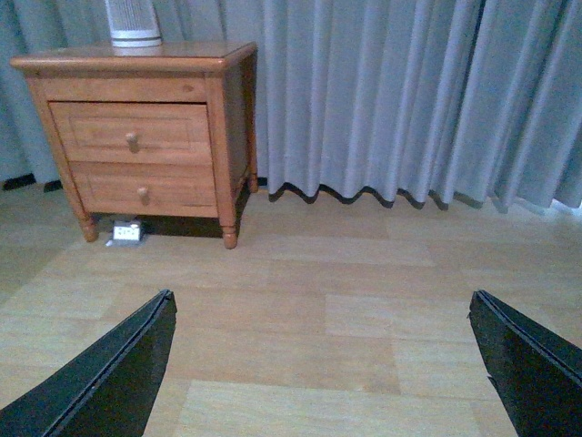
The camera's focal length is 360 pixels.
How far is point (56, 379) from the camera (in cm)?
6.7
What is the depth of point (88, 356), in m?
0.074
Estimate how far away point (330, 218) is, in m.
1.179
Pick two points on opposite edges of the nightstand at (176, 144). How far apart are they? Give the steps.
Real size ≈ 53.1 cm
Endpoints: (51, 146), (254, 144)
Size in pixels = √((254 - 51)² + (146 - 144)²) = 203 px
